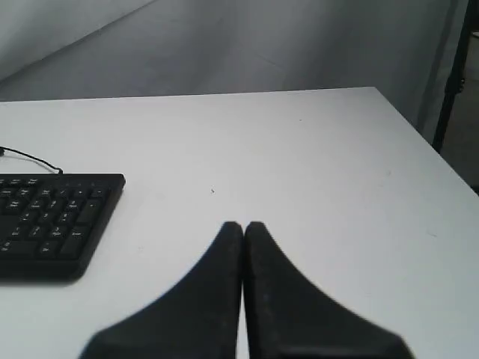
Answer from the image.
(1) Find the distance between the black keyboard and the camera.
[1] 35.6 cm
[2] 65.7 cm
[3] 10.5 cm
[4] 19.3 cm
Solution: 1
